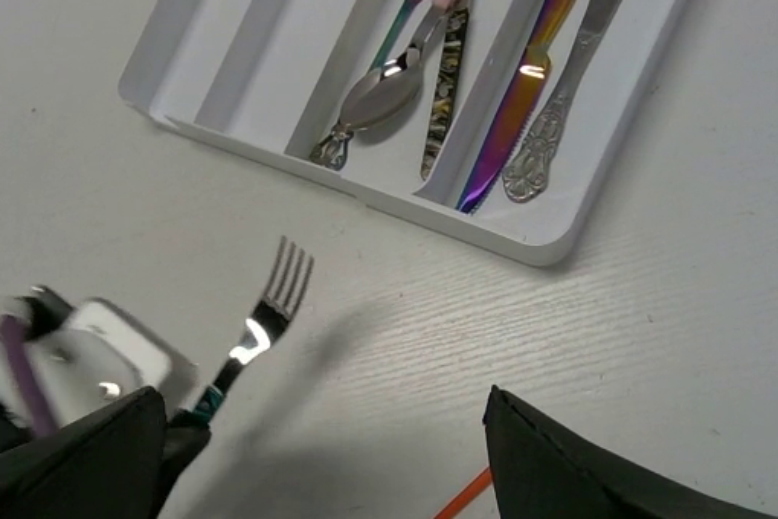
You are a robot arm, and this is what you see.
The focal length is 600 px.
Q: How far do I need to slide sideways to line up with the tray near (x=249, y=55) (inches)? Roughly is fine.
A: Left 3 in
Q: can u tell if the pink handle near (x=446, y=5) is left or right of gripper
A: Right
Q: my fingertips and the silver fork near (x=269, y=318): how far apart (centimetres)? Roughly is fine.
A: About 19 cm
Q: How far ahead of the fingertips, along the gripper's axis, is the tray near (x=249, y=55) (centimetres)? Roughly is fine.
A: About 36 cm
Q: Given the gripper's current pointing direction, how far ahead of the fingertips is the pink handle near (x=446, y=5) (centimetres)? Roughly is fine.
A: About 32 cm
